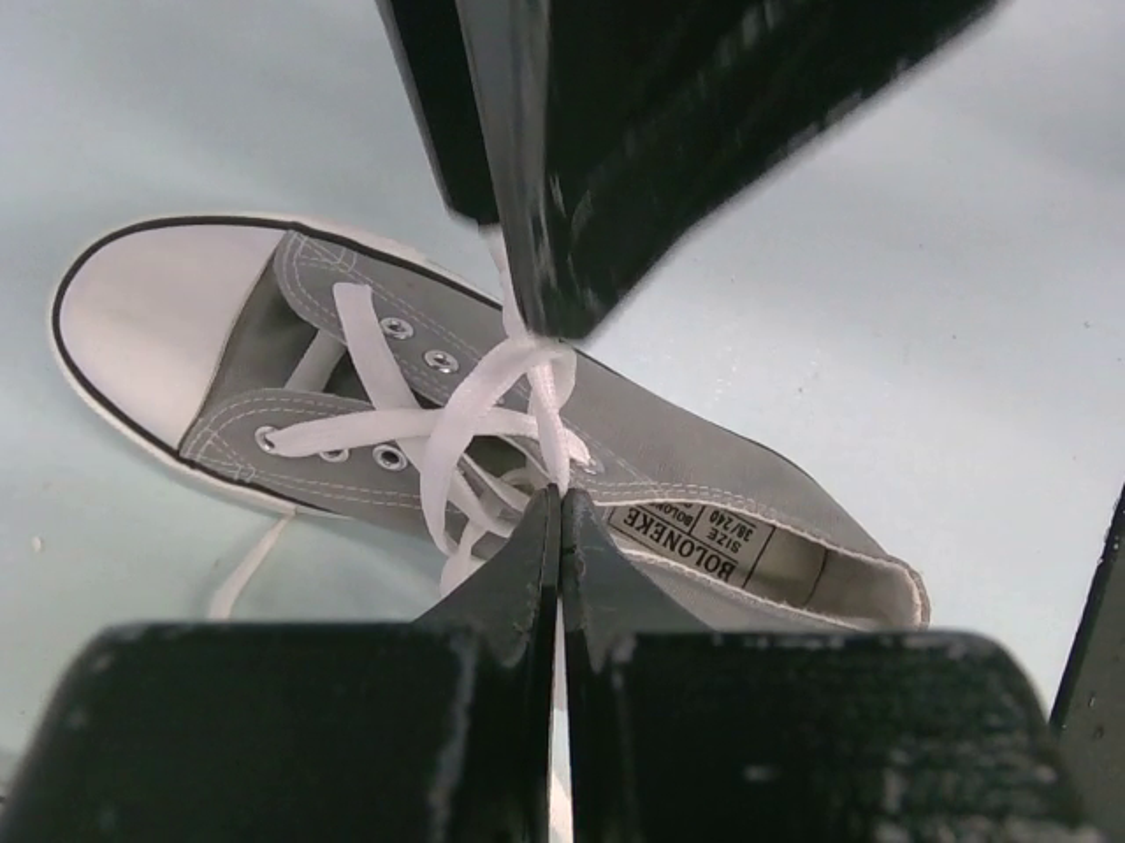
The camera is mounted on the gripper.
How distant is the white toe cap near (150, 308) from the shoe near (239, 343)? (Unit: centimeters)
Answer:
2.7
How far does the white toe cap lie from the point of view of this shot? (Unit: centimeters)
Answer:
18.9
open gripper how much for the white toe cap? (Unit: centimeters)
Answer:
4.7
